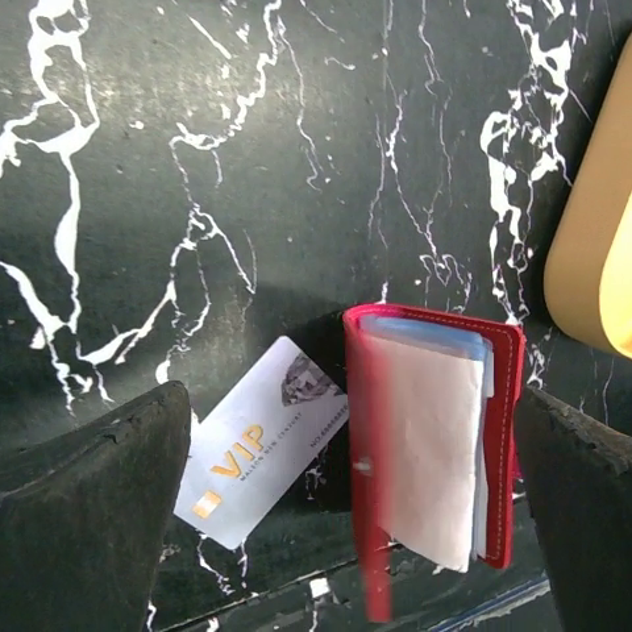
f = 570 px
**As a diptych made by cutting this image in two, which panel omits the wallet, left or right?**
left

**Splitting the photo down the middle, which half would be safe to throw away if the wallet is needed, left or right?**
left

